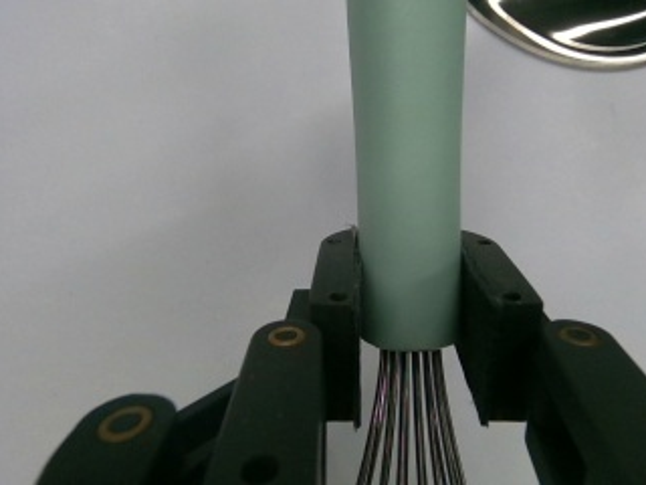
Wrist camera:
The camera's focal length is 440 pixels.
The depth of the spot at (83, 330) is 15.3 cm.
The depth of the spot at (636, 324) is 15.8 cm.
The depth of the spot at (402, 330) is 8.7 cm.
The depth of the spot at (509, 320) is 7.2 cm.
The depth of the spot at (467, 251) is 9.2 cm.
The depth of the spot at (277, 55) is 18.0 cm.
